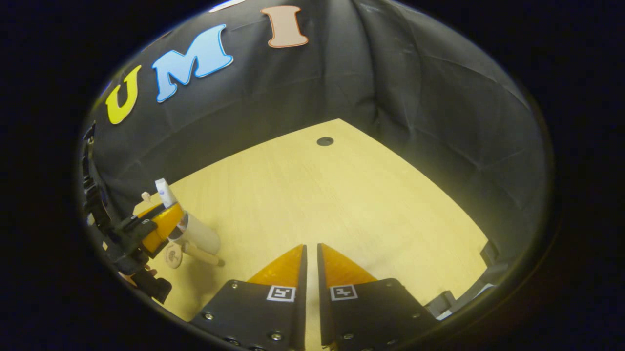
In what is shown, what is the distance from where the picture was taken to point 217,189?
43.6 cm

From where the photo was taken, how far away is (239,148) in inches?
23.20

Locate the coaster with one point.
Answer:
(173,255)

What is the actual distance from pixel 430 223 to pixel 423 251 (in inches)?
2.92

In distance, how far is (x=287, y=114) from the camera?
1.953 ft

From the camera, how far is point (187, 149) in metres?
0.470

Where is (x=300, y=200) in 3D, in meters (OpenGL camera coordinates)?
(-0.032, -0.056, -0.365)

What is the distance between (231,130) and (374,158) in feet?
1.723

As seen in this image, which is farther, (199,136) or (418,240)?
(199,136)

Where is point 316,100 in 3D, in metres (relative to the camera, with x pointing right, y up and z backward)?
(0.011, 0.392, -0.606)

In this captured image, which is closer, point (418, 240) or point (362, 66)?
point (418, 240)

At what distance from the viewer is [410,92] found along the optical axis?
0.435 meters

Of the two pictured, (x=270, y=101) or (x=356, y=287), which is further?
(x=270, y=101)

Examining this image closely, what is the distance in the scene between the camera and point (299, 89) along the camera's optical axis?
54.3 cm

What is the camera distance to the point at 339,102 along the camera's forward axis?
643 millimetres

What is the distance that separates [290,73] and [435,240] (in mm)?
745

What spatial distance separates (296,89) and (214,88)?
0.326 meters

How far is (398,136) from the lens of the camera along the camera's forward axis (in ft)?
1.985
